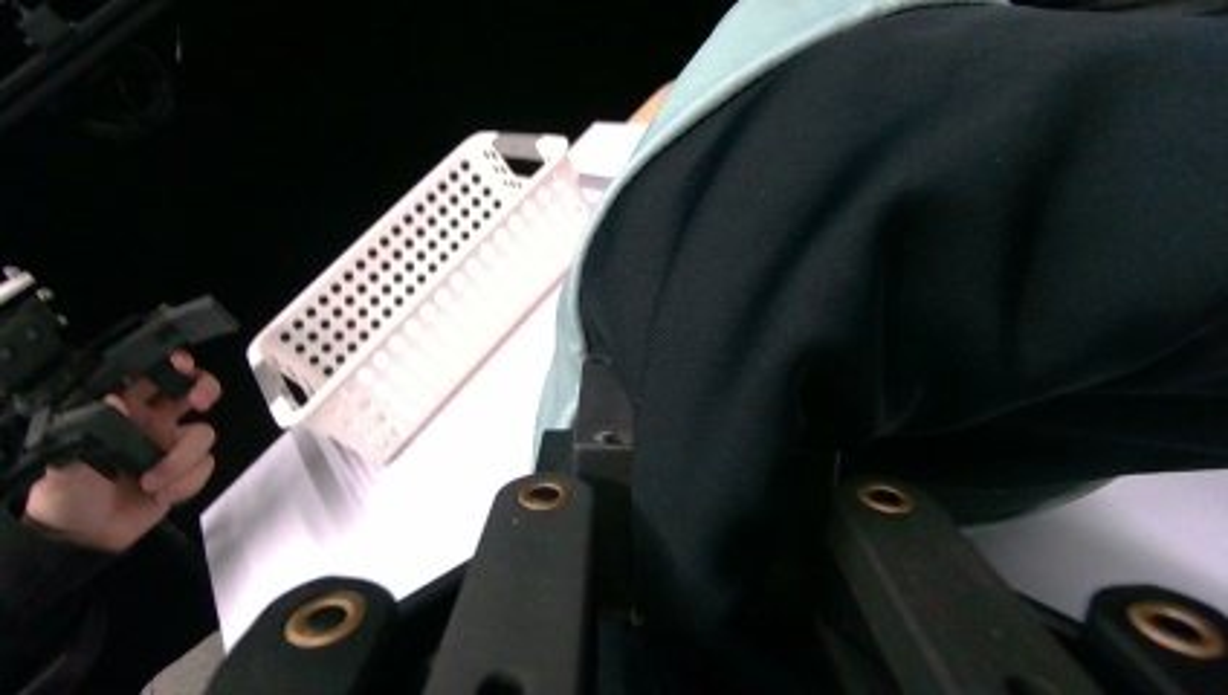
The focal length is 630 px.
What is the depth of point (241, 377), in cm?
115.5
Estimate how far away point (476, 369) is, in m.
0.444
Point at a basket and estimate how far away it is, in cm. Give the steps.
Pixel: (363, 354)
Edge pixels: (296, 424), (566, 154)
Size in the image = sqrt((566 - 296)**2 + (424 - 154)**2) = 382 px
True size ~ 24.4 cm
Distance from the camera = focal length * true size / size in the image = 630 * 24.4 / 382 = 40.2 cm
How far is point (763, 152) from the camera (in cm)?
7.2
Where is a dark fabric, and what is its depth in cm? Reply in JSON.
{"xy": [905, 276], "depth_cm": 6.8}
